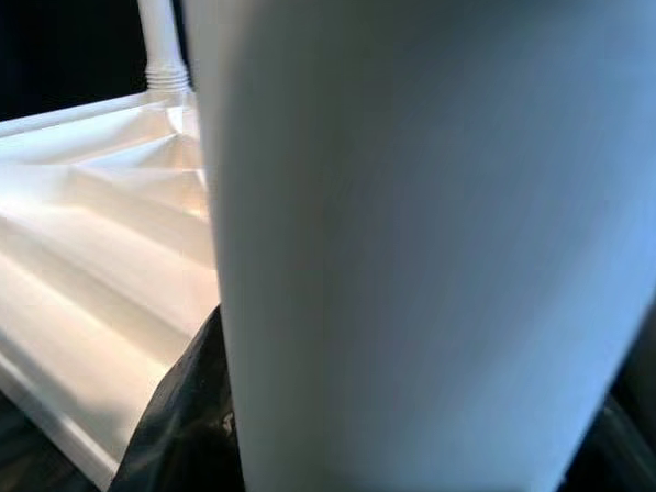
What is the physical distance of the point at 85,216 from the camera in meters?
0.265

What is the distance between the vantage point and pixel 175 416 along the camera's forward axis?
0.060m

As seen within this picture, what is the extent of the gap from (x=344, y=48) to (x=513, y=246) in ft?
0.092

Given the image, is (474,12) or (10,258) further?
(10,258)

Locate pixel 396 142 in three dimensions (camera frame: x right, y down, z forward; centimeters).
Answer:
(0.7, -1.0, 4.4)

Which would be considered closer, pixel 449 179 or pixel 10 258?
pixel 449 179

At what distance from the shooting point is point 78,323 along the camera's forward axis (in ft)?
0.610

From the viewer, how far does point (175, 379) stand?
6.6 cm

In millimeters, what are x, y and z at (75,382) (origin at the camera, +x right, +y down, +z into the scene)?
(-91, 49, 159)

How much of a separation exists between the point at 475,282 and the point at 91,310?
18.8cm

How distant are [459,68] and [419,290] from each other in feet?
0.079

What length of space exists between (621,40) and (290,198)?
0.036 meters

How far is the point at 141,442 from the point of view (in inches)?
2.36

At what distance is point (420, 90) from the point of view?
0.141 feet

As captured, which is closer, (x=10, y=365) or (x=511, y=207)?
(x=511, y=207)

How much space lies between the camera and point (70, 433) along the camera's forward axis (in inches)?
5.69

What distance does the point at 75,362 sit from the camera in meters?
0.167

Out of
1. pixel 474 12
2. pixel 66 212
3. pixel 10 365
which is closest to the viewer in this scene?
pixel 474 12

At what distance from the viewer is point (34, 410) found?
15.5cm

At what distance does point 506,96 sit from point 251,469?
6.0cm

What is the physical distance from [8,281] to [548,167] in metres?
0.239

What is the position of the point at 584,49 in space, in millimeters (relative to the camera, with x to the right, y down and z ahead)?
(25, -19, 43)

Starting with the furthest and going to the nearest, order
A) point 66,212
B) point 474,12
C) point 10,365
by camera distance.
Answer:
1. point 66,212
2. point 10,365
3. point 474,12
